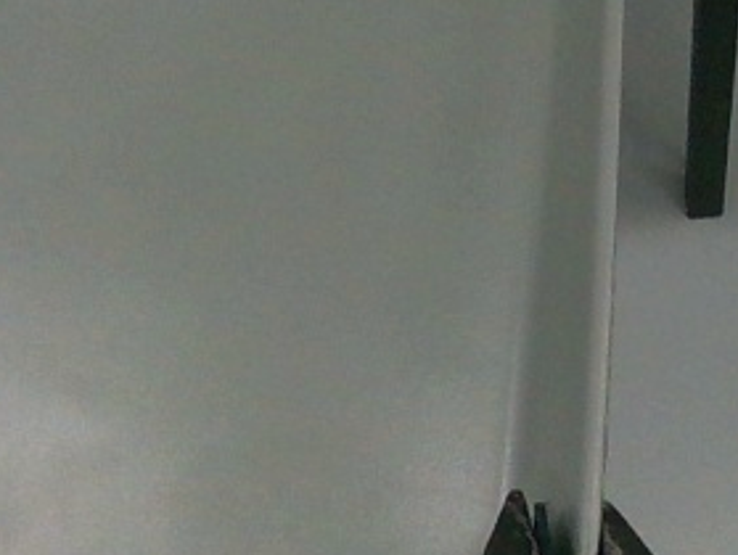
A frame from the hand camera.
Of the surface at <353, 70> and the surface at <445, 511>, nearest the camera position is the surface at <445, 511>.
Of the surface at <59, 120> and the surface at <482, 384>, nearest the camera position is the surface at <482, 384>.
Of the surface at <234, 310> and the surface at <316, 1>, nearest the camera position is the surface at <234, 310>.
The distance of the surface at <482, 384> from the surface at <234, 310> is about 1 in.
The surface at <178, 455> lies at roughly 4 in from the camera.
